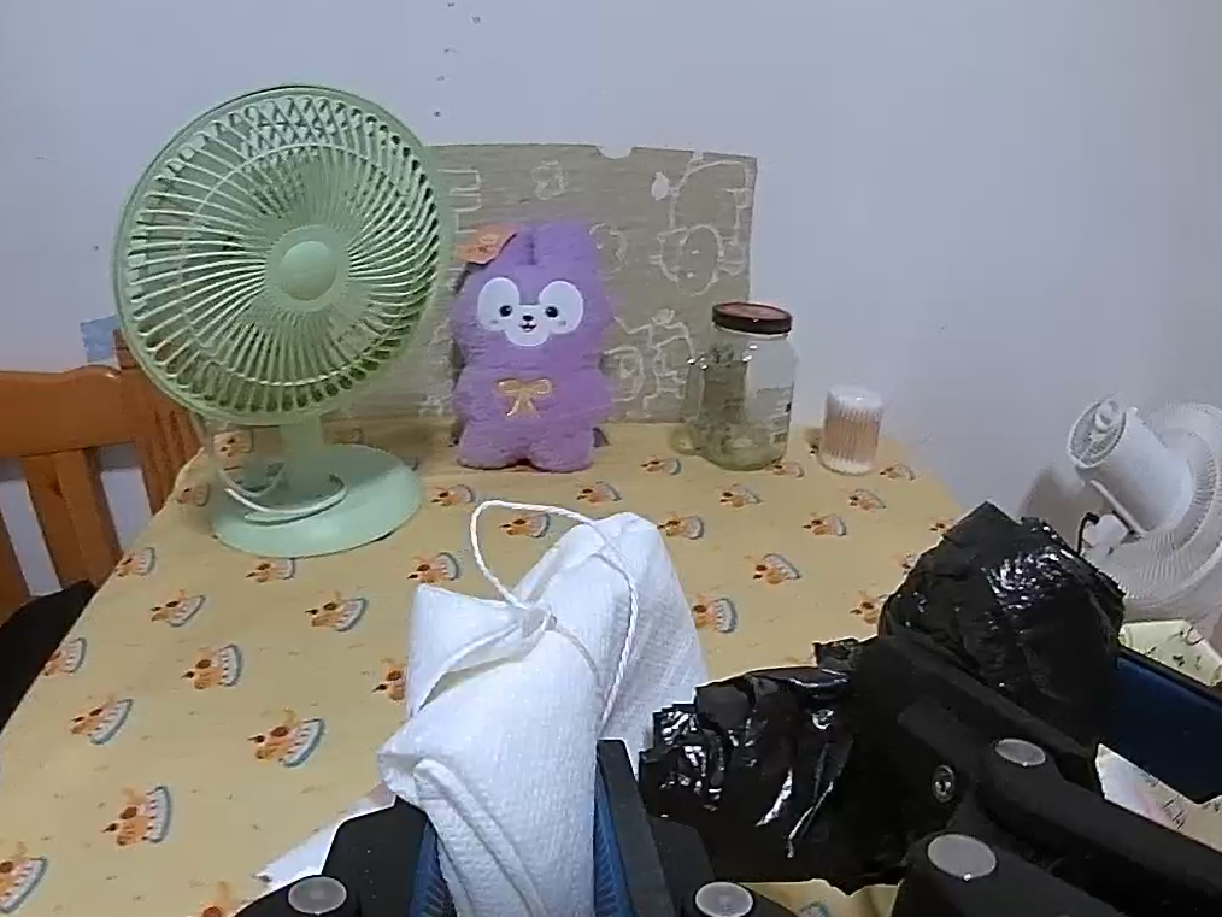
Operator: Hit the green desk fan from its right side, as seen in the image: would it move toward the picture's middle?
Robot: no
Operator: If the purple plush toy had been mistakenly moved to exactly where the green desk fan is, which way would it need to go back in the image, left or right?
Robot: right
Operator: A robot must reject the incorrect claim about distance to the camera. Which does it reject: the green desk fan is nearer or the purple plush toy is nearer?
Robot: the purple plush toy is nearer
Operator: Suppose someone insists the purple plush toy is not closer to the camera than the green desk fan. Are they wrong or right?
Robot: right
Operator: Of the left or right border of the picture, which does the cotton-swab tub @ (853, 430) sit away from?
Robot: left
